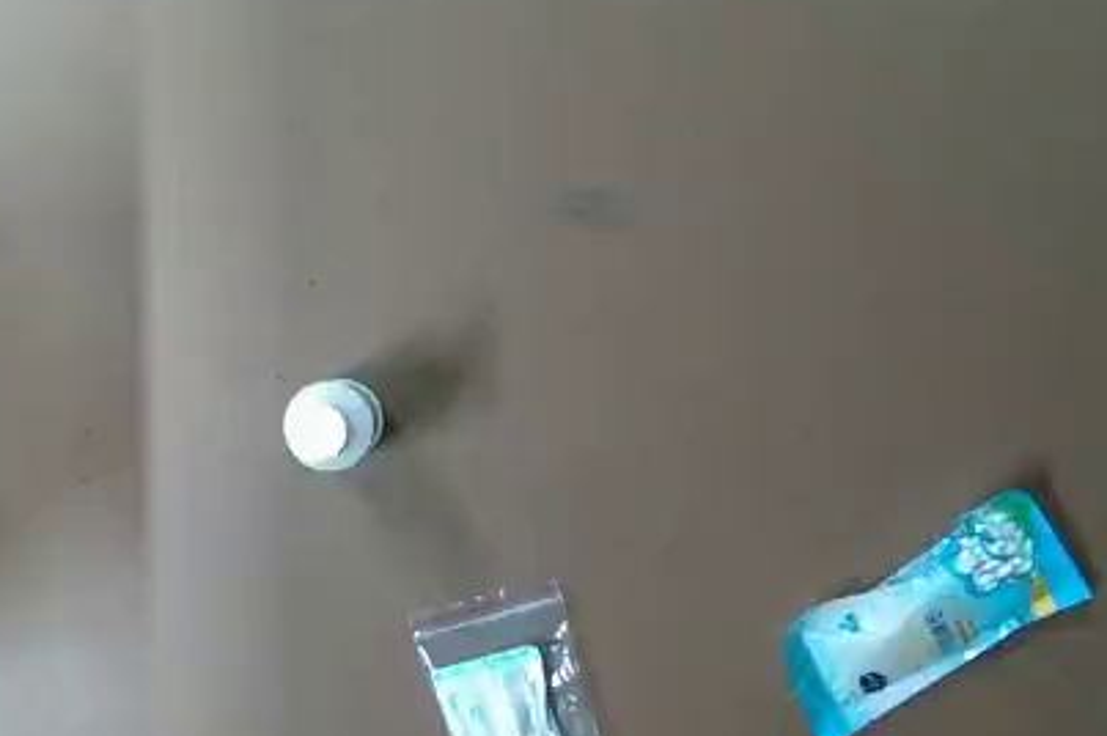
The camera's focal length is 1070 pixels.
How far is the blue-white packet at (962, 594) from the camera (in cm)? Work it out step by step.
Real span ≈ 16.6 cm
Edges: (798, 691), (1059, 538)
Apparent span = √((1059 - 798)² + (691 - 538)²) = 303 px
Distance = focal length × real span / apparent span = 1070 × 16.6 / 303 = 58.6 cm
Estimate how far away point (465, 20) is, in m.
0.57
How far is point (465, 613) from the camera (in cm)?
61.7
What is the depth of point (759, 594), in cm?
61.1
